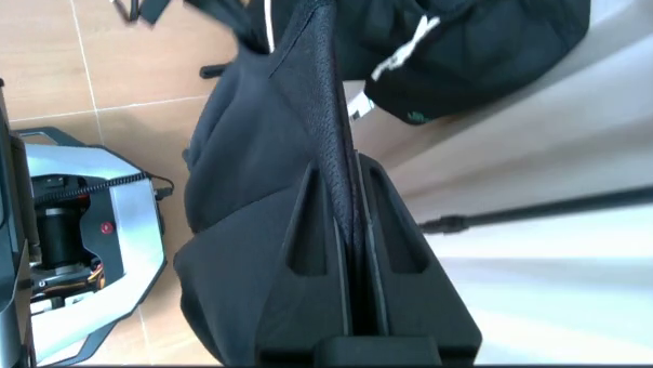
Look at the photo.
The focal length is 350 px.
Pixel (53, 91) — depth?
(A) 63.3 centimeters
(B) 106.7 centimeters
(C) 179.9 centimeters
(B)
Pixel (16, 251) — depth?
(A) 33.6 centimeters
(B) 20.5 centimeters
(A)
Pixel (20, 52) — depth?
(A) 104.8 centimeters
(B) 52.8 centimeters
(A)
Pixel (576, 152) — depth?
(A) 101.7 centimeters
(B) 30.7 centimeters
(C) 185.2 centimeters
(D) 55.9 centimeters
(D)
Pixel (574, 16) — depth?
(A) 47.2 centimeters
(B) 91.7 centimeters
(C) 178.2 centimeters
(A)
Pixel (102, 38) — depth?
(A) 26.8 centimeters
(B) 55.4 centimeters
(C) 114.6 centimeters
(C)
